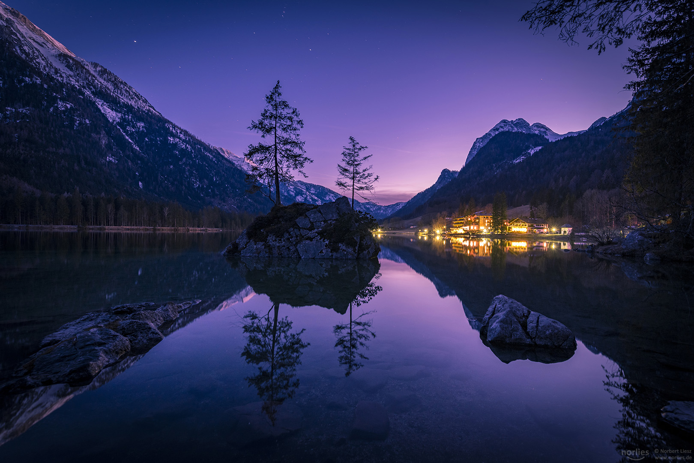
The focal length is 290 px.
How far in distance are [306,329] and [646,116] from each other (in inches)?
896

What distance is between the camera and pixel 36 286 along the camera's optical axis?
12508 millimetres

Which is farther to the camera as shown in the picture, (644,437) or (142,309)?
(142,309)

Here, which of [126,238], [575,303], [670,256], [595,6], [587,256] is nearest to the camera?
[595,6]

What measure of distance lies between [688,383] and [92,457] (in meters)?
9.59

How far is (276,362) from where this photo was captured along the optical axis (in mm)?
6258

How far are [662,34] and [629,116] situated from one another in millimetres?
20014

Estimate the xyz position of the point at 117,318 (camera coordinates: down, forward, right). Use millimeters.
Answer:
(2502, 8328, -6629)

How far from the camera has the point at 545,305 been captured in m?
11.2

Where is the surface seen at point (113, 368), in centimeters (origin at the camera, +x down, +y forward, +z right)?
(282, 598, -484)

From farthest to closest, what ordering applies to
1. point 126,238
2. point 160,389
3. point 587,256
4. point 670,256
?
1. point 126,238
2. point 587,256
3. point 670,256
4. point 160,389

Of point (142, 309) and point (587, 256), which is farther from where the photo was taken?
point (587, 256)

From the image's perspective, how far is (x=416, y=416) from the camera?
4477 mm

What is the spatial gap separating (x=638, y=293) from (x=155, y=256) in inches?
1338

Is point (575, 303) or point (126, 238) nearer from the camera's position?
point (575, 303)

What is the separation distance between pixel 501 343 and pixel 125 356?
9174 mm

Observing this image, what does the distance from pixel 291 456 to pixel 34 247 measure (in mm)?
44566

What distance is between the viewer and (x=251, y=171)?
33125mm

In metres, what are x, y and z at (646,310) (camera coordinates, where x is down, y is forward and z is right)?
(2.85, 10.42, 10.80)

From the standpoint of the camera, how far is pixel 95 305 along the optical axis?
402 inches

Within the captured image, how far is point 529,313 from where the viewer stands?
8344 mm

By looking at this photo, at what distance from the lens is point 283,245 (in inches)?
1141

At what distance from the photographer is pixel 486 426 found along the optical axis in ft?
13.9
